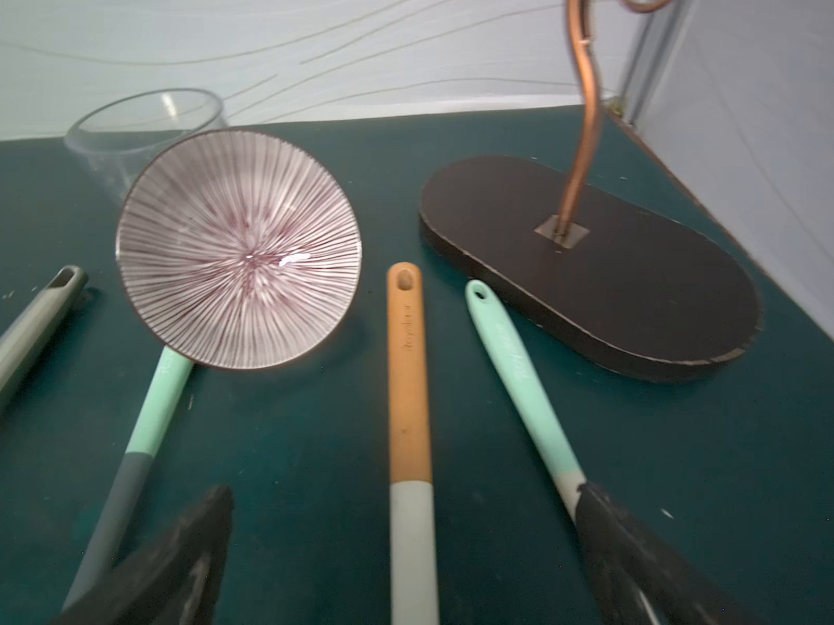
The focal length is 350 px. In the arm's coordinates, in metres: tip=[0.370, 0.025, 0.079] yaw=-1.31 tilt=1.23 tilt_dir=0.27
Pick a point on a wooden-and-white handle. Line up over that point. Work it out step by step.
Wooden-and-white handle: at (408, 379)
Spot straight below the gripper: (406, 552)
Offset right in the picture ≈ 0.002 m
Offset up in the picture ≈ 0.068 m
Picture right, in the arm's axes = (cos(yaw), sin(yaw)) = (cos(-1.31), sin(-1.31)) = (0.258, -0.966)
Picture up, in the arm's axes = (-sin(yaw), cos(yaw)) = (0.966, 0.258)
Move = offset right * picture right + offset up * picture up = 0.002 * (0.258, -0.966) + 0.068 * (0.966, 0.258) = (0.066, 0.016) m
New position = tip + move = (0.370, 0.025) + (0.066, 0.016) = (0.436, 0.041) m
Distance to move = sqrt(0.066^2 + 0.016^2) = 0.068 m
Lined up to begin with (within 0.02 m)? 0.068 >= 0.02, so no
